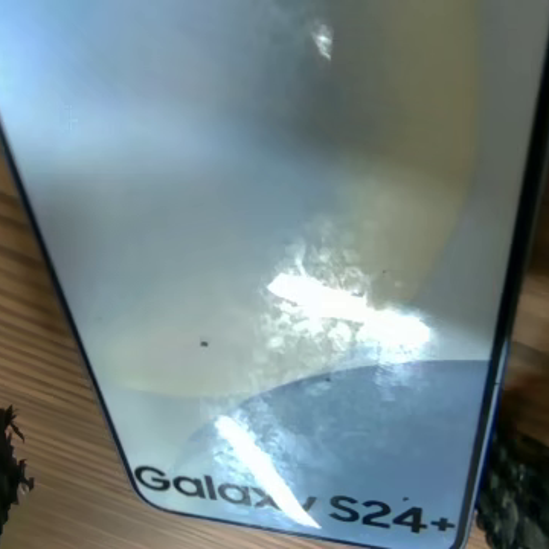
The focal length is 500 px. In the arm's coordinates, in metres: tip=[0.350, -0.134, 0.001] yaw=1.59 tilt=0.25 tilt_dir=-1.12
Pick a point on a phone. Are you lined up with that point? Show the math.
Phone: at (223, 176)
Where the gripper would land: (257, 408)
Gap right in the picture ≈ -0.003 m
Gap up in the picture ≈ 0.055 m
Picture right, in the arm's axes = (cos(yaw), sin(yaw)) = (cos(1.59), sin(1.59)) = (-0.019, 1.000)
Picture up, in the arm's axes = (-sin(yaw), cos(yaw)) = (-1.000, -0.019)
Move = gap right · picture right + gap up · picture up = -0.003 · (-0.019, 1.000) + 0.055 · (-1.000, -0.019) = (-0.055, -0.004) m
Goal = tip + move = (0.350, -0.134) + (-0.055, -0.004) = (0.295, -0.138) m
Length of the move = √((-0.055)² + (-0.004)²) = 0.055 m
Lined up (within 0.02 m)? 0.055 ≥ 0.02, so no
